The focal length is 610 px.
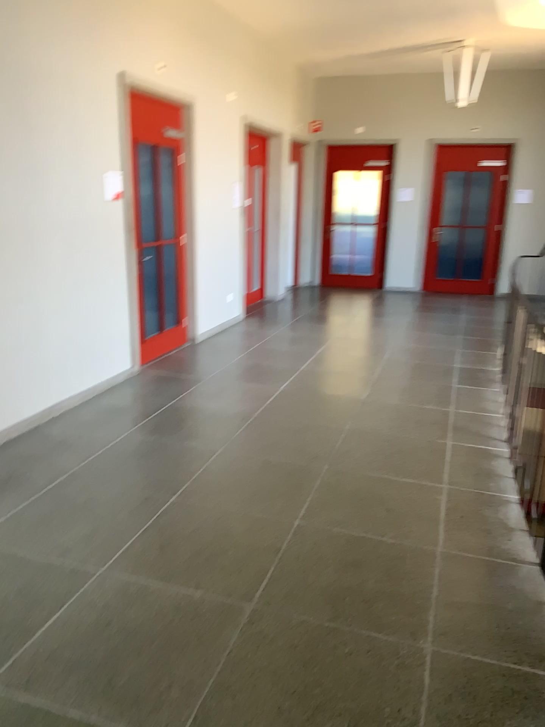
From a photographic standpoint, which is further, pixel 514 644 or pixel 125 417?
pixel 125 417

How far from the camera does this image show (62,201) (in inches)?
164

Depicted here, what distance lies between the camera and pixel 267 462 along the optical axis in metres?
3.67

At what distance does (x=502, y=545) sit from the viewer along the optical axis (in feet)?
9.28

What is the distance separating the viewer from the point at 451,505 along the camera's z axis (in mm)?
3184

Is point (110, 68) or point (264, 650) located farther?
point (110, 68)

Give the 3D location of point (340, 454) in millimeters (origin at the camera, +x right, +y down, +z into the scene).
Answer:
(435, 621, 3805)

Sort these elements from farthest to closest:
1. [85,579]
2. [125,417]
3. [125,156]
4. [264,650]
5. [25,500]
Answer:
[125,156]
[125,417]
[25,500]
[85,579]
[264,650]

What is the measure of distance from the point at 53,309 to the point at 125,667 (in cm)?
279

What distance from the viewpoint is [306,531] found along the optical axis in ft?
9.63

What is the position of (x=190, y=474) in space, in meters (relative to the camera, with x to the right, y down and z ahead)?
(-0.47, 0.68, 3.49)

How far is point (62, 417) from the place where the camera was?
433 centimetres

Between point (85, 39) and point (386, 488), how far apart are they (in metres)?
3.59

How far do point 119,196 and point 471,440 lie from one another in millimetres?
3216

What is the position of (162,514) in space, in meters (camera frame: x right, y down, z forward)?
(-0.55, 0.80, 3.05)

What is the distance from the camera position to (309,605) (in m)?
2.41

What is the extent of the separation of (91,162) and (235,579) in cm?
319

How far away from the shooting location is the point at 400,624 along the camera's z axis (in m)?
2.30

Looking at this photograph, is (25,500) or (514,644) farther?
(25,500)

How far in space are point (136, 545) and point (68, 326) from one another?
2147 millimetres

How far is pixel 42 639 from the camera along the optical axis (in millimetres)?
2188

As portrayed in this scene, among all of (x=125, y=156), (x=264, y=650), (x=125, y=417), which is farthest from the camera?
(x=125, y=156)

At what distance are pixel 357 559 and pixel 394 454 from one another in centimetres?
121
